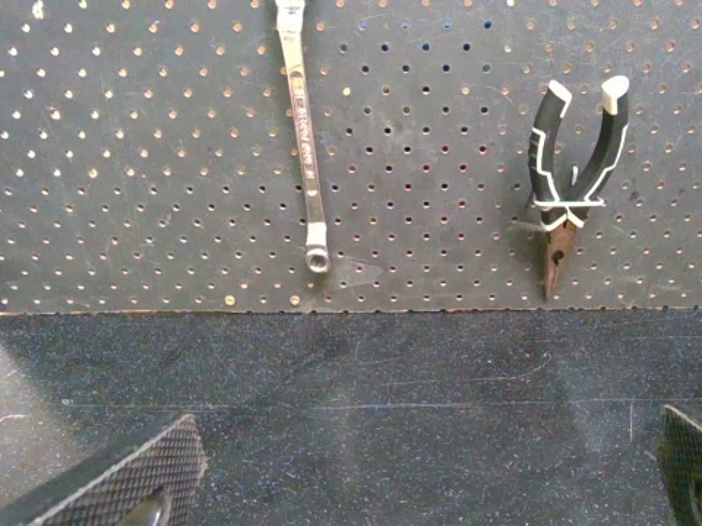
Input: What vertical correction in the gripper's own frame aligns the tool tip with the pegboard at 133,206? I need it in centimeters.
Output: 4.1 cm down
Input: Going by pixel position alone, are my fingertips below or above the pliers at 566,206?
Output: Below
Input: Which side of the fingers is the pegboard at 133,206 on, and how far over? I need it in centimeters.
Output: 22.3 cm to the left
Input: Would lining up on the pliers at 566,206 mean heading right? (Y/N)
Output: Y
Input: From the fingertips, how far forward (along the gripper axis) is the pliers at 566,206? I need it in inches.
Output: Approximately 8.9 in
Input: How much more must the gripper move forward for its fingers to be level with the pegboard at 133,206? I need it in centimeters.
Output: Approximately 24.0 cm
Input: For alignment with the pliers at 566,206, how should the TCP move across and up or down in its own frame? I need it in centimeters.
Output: 8.1 cm to the right; 2.9 cm down
